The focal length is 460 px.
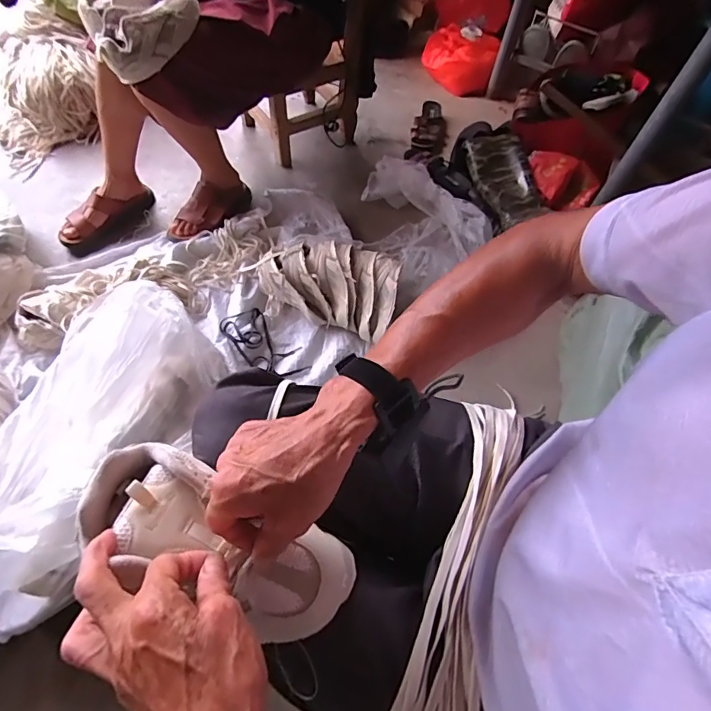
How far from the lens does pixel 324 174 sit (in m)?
1.370

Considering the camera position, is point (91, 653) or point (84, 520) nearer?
point (91, 653)

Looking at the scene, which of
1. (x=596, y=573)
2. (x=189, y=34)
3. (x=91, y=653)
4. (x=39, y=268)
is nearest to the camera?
(x=596, y=573)

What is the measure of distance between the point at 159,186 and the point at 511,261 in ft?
4.045

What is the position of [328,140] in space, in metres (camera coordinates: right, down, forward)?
(-0.084, -0.669, 1.362)

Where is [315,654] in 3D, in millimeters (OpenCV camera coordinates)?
(-33, 238, 387)

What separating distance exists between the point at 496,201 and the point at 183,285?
34.60 inches

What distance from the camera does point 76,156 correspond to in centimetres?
134.9

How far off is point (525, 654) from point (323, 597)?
15.1 cm

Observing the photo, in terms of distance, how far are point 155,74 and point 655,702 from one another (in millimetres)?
1041

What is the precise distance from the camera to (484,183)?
129.8cm

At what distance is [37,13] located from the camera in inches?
49.29

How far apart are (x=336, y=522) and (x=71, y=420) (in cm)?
59.3

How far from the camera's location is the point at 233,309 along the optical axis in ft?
3.537

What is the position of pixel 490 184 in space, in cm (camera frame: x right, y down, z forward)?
(38.6, -49.6, 129.6)

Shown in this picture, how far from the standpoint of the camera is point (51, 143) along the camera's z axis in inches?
53.12

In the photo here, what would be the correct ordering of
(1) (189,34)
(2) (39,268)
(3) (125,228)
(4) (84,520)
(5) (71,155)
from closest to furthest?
1. (4) (84,520)
2. (1) (189,34)
3. (2) (39,268)
4. (3) (125,228)
5. (5) (71,155)

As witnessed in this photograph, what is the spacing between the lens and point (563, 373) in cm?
106.4

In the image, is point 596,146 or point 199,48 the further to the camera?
point 596,146

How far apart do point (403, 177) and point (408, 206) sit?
8.2 centimetres

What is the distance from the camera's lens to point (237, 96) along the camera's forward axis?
3.264 feet

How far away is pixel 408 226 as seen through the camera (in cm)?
123.1

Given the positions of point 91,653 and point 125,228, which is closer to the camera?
point 91,653
